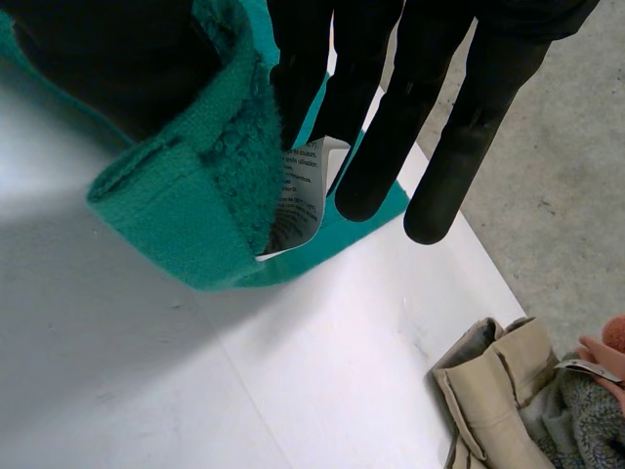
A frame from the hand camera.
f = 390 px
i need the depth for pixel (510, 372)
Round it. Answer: About 27 centimeters.
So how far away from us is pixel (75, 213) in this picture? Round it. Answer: Looks like 15 centimeters.
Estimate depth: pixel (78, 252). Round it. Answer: It's 14 centimeters away.
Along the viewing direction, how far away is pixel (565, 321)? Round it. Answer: The camera is 59 centimeters from pixel (565, 321).
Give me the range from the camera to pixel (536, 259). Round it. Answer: 59 centimeters, roughly.
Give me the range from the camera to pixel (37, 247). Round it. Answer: Roughly 13 centimeters.
